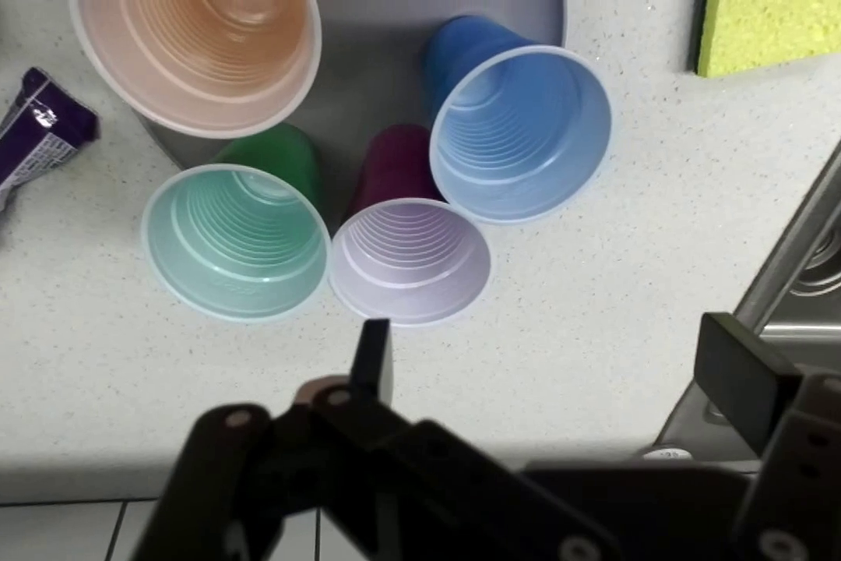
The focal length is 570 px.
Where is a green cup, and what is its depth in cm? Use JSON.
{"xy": [234, 227], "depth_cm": 35.5}
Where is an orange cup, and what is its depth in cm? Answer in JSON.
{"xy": [205, 61], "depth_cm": 28.6}
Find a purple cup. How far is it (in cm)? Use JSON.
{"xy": [410, 266], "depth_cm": 35.7}
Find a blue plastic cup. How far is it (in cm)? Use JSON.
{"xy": [514, 90], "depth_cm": 35.7}
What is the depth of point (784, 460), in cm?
8.3
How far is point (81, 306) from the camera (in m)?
0.447
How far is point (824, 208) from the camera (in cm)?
48.3
